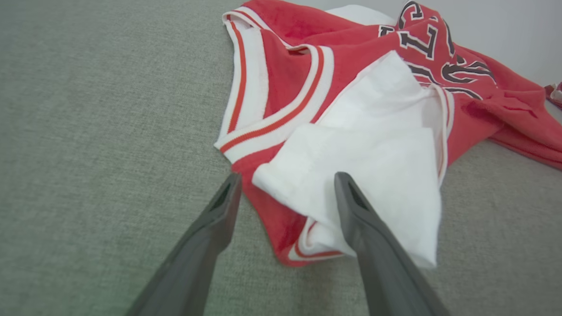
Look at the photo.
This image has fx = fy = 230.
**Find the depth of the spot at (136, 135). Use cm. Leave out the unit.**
11.5

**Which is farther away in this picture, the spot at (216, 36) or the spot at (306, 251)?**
spot at (216, 36)

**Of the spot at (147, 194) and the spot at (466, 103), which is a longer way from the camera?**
spot at (466, 103)

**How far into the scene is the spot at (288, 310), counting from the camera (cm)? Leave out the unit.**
8.5

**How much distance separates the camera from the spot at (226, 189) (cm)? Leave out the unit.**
9.0

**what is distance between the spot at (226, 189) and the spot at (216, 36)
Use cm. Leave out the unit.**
14.9

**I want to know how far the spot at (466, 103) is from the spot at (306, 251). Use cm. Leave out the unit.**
15.6

